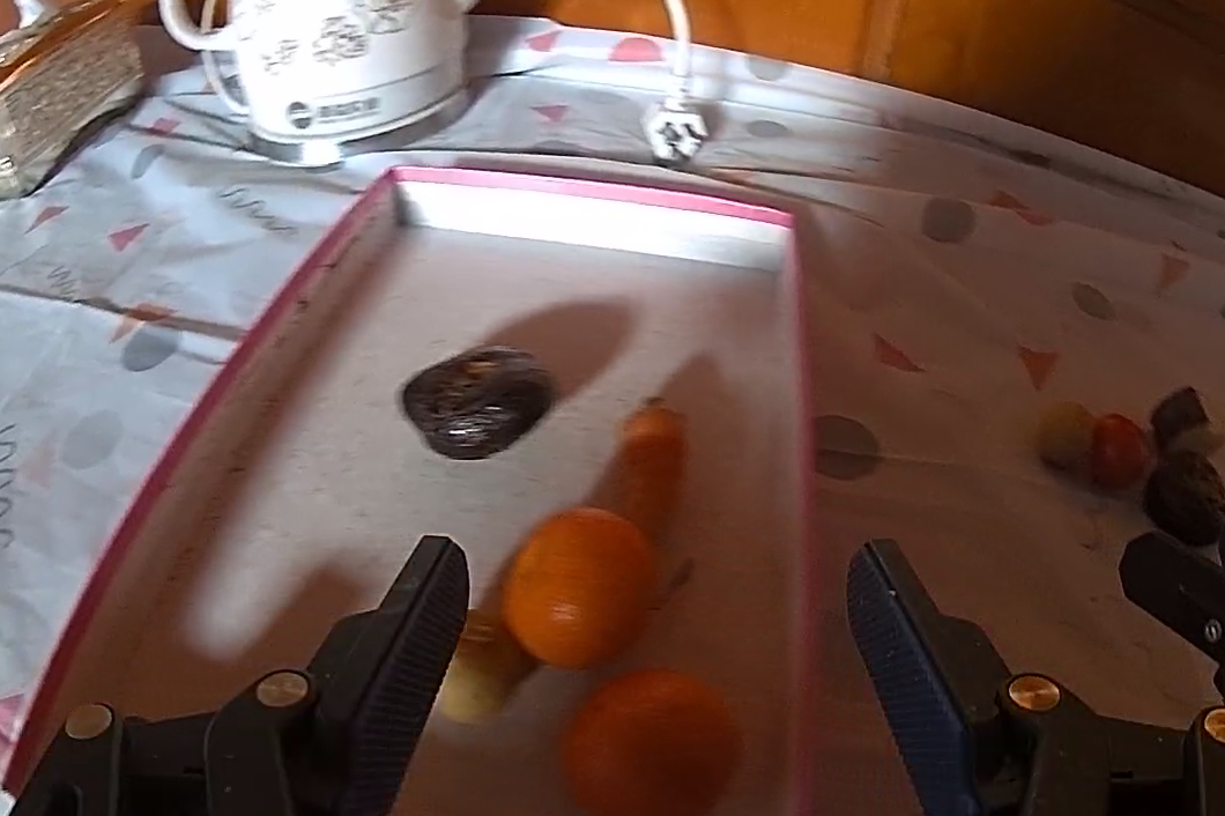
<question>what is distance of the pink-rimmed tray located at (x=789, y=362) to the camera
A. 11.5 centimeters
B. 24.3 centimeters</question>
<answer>B</answer>
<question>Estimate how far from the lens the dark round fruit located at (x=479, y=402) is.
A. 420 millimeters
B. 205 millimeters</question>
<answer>B</answer>
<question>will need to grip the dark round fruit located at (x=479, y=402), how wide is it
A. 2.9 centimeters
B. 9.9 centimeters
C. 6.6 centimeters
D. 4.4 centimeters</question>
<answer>D</answer>
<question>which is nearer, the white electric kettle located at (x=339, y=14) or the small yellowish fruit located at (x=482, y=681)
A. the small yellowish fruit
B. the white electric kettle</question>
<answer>A</answer>
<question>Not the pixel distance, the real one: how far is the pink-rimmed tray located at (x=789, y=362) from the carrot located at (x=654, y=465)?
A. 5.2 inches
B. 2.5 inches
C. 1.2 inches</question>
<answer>B</answer>
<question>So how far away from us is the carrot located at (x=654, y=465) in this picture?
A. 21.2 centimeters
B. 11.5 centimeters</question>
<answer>A</answer>
